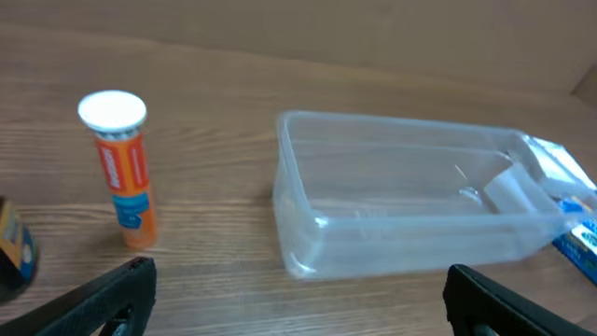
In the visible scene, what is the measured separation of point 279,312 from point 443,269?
0.183 metres

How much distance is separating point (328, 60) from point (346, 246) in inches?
19.55

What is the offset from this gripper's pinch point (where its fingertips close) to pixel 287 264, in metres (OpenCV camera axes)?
(-0.011, 0.054, 0.185)

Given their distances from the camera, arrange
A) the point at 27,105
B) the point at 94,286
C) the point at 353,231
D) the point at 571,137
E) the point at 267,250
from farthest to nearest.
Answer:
the point at 571,137 > the point at 27,105 > the point at 267,250 > the point at 353,231 > the point at 94,286

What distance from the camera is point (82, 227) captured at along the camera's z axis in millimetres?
262

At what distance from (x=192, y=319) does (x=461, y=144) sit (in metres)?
0.335

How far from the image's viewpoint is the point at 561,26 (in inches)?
28.07

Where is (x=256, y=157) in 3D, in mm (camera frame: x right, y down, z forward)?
(-55, -15, 376)

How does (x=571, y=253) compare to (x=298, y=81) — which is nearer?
(x=571, y=253)

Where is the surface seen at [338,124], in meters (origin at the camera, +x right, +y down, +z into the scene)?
(0.039, -0.045, 0.309)

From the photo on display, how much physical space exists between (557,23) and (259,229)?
0.859 meters

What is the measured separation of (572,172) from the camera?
450mm

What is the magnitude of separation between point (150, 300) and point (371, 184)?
315mm

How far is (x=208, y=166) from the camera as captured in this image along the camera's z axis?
0.348m

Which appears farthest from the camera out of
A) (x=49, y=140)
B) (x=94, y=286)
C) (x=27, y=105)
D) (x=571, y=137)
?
(x=571, y=137)

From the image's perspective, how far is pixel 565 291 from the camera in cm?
33.4

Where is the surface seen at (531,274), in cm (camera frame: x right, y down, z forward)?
(26.3, 12.0, 34.1)

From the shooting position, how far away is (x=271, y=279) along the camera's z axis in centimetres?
26.7

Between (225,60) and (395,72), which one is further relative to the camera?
(395,72)

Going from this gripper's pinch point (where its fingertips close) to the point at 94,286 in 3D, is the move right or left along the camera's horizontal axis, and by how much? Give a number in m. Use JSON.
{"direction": "left", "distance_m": 0.048}

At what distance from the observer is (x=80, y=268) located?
0.780ft

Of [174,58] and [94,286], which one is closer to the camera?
[94,286]

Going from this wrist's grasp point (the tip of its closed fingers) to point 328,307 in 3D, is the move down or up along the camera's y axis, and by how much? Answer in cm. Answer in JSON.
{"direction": "down", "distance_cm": 8.6}

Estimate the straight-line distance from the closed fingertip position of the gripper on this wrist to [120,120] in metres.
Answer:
0.143

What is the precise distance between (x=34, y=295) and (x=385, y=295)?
28.2 cm

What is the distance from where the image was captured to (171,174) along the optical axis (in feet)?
1.073

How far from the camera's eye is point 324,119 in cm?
30.3
